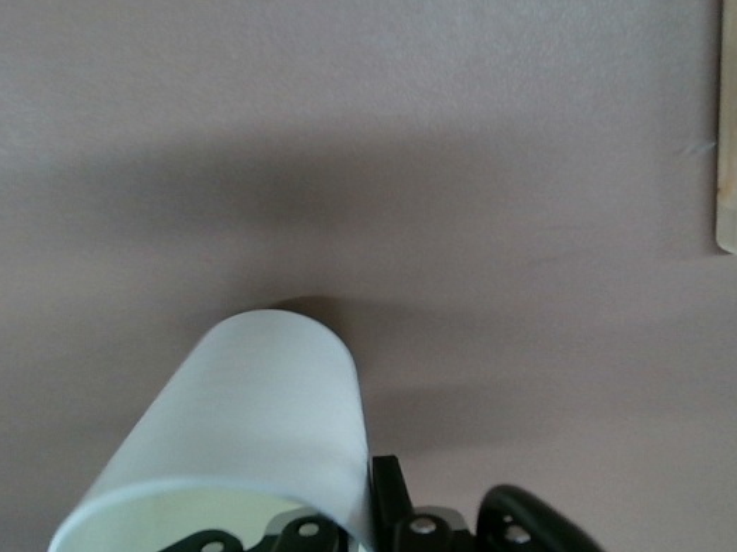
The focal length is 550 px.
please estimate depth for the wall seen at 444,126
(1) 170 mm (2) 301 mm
(1) 170 mm
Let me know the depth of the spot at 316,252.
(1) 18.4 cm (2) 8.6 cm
(1) 18.4 cm
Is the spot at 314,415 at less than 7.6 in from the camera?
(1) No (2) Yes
(2) Yes
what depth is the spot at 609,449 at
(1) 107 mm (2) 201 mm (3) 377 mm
(2) 201 mm
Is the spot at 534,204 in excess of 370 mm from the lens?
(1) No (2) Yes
(1) No
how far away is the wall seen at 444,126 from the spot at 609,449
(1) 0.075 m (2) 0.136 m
(2) 0.136 m
